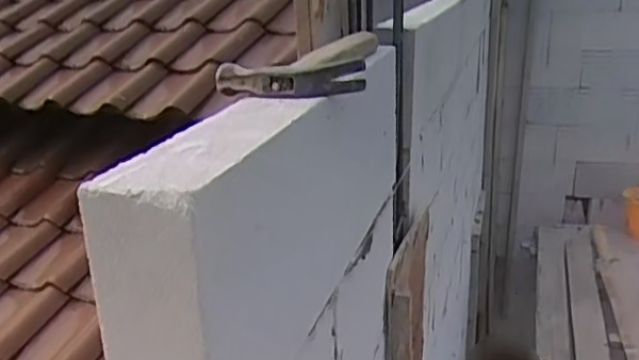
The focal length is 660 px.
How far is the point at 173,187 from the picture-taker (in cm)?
37.3

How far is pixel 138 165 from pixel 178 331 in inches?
4.13

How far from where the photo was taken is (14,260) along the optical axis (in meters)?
2.20

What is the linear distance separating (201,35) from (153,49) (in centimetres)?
39.8

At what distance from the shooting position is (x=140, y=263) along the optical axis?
1.262ft

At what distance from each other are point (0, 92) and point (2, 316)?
0.94 m

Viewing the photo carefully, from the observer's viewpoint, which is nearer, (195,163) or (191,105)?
(195,163)

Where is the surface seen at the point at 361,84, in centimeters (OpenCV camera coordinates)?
(4.0, -9.2, 63.0)

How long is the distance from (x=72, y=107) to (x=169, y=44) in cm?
48.4

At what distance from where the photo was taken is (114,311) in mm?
402

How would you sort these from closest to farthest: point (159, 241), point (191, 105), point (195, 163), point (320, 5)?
point (159, 241) < point (195, 163) < point (320, 5) < point (191, 105)

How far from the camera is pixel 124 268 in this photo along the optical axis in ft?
1.27

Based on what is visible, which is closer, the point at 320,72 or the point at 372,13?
the point at 320,72

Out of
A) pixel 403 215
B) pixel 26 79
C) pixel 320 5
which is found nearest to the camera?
pixel 320 5

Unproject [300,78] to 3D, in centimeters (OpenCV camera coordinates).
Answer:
(-1.7, -9.2, 59.1)

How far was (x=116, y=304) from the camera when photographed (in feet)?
1.31

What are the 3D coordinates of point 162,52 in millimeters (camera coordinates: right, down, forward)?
(-648, -525, 2707)

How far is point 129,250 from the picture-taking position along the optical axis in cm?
38.3

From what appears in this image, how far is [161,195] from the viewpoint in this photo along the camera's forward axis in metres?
0.37

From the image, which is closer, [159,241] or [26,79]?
[159,241]

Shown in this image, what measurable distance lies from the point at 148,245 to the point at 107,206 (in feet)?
0.11

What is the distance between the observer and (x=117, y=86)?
7.865ft

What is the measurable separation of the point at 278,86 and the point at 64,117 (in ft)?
7.63
